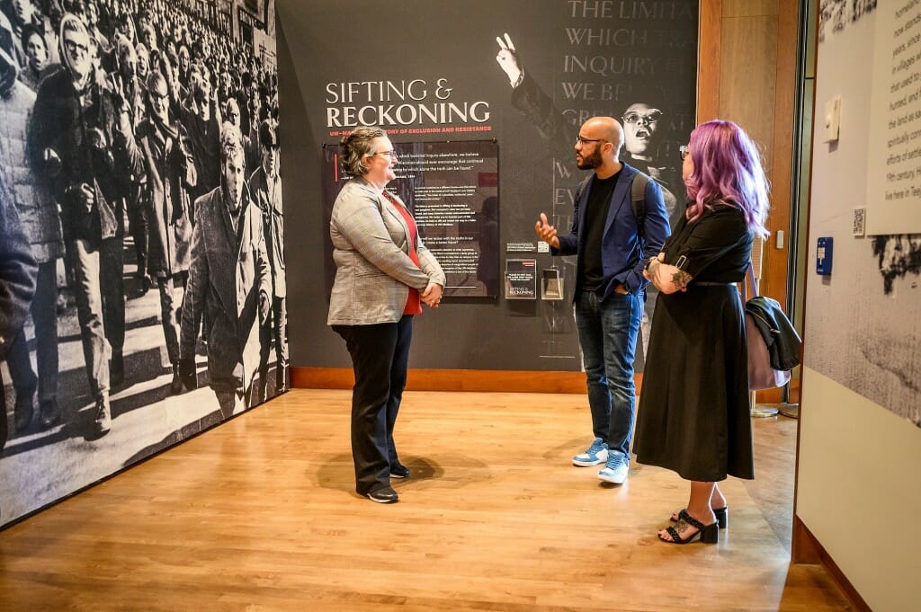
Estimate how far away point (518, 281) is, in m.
5.234
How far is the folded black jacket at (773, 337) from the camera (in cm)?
241.8
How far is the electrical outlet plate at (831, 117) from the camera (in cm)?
219.3
